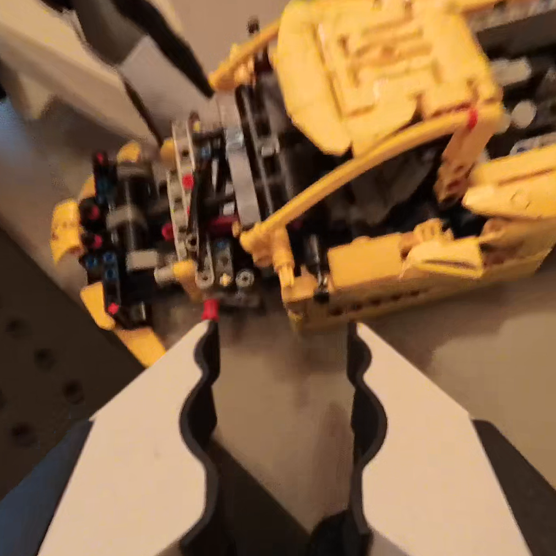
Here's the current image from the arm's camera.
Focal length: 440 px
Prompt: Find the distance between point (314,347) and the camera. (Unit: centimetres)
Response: 18.5 cm

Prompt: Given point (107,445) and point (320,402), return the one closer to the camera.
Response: point (107,445)

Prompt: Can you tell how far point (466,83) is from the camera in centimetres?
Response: 15.0 cm

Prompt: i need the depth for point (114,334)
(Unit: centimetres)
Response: 19.5 cm

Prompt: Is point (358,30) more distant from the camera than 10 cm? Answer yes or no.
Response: yes

